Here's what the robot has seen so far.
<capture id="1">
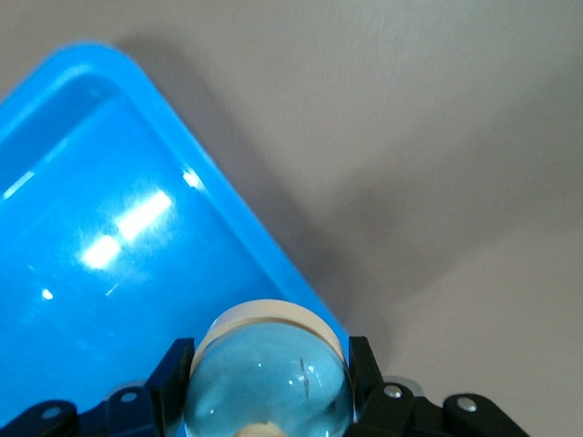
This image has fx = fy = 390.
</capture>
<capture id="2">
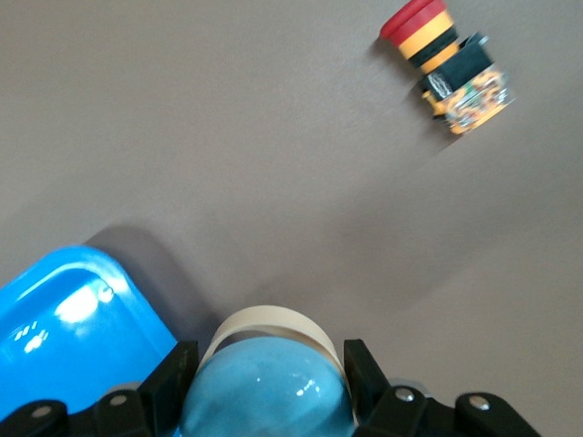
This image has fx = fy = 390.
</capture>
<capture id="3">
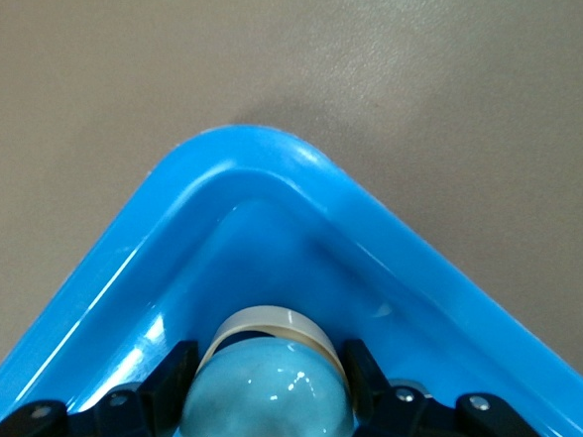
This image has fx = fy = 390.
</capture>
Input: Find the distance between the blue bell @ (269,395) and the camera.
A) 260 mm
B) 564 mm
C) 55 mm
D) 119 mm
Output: D
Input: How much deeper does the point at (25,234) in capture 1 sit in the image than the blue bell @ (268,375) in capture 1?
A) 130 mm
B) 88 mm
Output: A
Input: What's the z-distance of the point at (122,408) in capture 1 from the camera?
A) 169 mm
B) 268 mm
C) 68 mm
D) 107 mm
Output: D
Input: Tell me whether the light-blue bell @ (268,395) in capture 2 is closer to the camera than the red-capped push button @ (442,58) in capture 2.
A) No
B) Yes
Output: B
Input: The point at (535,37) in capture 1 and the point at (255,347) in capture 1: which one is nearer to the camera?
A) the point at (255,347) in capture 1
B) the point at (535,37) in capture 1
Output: A
